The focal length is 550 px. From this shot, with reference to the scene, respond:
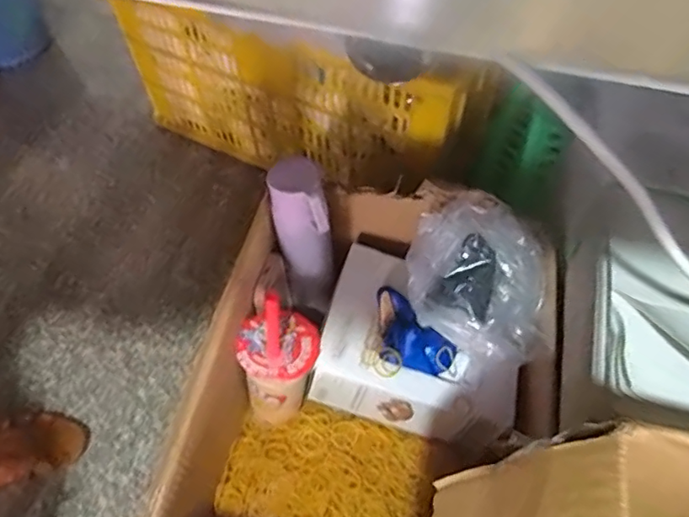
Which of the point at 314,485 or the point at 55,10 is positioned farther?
the point at 55,10

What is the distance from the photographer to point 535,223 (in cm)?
60.5

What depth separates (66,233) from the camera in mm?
899

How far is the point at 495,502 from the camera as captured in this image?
30.5 cm

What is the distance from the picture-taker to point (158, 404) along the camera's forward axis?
739 millimetres

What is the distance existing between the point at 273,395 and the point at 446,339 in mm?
204

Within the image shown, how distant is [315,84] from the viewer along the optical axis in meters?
0.76

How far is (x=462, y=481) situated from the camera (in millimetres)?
346

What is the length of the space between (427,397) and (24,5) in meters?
1.05

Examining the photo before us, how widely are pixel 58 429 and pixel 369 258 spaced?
1.478ft

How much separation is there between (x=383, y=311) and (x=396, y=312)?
1.6 centimetres

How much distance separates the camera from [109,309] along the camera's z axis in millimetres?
825

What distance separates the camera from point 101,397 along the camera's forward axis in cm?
74.2

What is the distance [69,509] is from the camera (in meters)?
0.67

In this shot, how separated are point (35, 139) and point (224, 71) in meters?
0.44

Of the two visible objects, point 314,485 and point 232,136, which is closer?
point 314,485

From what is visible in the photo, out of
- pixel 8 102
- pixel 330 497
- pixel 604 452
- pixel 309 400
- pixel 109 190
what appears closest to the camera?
pixel 604 452

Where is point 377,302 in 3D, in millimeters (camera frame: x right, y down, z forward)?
(39, 52, 641)

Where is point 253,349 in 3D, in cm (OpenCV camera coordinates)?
(-9.7, 9.7, 58.8)

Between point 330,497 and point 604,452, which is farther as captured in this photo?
point 330,497

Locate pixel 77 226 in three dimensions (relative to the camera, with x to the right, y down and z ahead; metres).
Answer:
(-0.440, -0.052, 0.907)

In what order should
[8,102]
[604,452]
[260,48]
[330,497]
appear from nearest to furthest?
[604,452] < [330,497] < [260,48] < [8,102]

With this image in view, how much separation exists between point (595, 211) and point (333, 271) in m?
0.32
